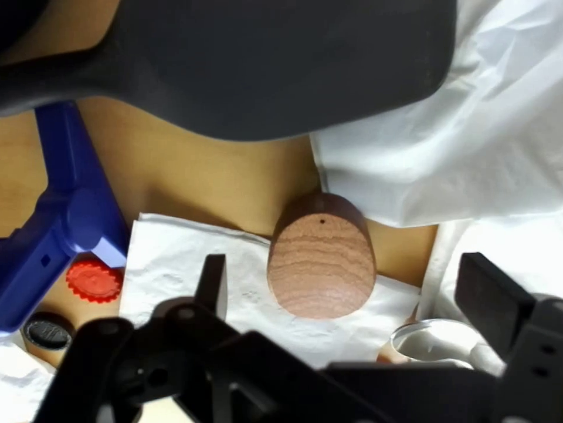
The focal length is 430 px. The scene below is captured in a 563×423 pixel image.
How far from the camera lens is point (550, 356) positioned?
91 mm

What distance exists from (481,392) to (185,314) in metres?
0.070

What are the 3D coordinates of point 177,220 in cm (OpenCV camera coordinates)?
(-5.4, 0.5, 21.9)

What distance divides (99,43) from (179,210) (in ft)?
0.322

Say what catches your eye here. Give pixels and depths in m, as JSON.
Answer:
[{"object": "dark spatula", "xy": [267, 64], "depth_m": 0.149}, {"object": "red disc", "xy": [94, 281], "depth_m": 0.246}, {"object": "light-tan table", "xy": [214, 175], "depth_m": 0.207}, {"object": "white plastic bag", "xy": [519, 128], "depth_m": 0.181}]

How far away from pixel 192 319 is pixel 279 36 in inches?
3.80

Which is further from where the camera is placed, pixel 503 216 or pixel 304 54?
pixel 503 216

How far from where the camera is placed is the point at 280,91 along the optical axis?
0.155m

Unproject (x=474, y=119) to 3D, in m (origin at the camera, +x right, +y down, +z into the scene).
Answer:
(0.079, -0.038, 0.182)

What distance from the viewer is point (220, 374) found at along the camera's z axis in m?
0.091

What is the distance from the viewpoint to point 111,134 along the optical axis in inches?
7.76

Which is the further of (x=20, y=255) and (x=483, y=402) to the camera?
(x=20, y=255)

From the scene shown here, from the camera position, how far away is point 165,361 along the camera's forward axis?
0.111 metres

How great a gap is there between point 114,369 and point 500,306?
0.362 feet

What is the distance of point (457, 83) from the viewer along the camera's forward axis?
173 millimetres

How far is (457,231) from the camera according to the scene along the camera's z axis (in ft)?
0.687

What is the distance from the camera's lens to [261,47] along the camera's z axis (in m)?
0.145

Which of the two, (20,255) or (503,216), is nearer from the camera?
(20,255)
